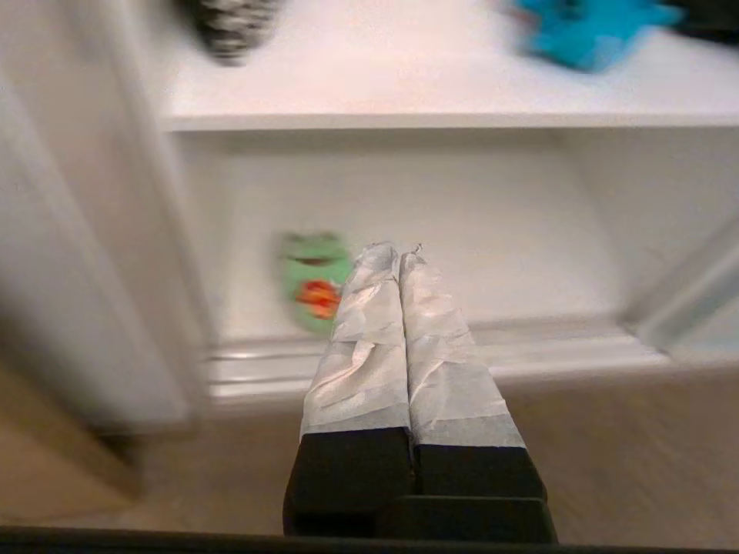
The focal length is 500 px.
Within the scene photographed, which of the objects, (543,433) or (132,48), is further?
(543,433)

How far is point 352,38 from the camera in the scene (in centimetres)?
52.9

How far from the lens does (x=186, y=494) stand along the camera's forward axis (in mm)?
729

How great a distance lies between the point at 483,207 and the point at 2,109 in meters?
0.871

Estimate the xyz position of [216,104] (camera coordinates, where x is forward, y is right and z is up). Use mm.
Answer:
(447, -138, 156)

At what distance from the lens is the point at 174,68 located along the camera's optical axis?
0.452 m

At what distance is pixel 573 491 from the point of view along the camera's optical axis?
2.649 feet

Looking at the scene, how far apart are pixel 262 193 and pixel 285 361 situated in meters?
0.352

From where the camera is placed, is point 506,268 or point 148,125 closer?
point 148,125

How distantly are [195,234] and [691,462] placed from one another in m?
0.865

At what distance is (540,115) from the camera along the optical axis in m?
0.500

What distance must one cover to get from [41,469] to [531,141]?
1.092 meters

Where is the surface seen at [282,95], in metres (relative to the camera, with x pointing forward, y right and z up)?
(0.465, -0.082, 0.169)

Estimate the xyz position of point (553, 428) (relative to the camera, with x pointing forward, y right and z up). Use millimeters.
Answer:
(862, 311, -258)

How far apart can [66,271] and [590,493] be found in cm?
80.8

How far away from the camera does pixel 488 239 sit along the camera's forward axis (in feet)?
3.223

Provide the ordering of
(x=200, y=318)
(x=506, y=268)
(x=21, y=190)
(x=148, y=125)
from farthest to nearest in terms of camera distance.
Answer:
(x=506, y=268)
(x=200, y=318)
(x=148, y=125)
(x=21, y=190)

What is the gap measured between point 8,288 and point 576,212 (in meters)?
0.989

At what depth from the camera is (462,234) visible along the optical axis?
980 millimetres

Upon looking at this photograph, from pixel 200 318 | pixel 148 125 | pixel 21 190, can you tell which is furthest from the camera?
pixel 200 318

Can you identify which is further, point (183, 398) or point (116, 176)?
point (183, 398)

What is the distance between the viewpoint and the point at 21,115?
283mm

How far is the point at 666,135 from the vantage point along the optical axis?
847 mm
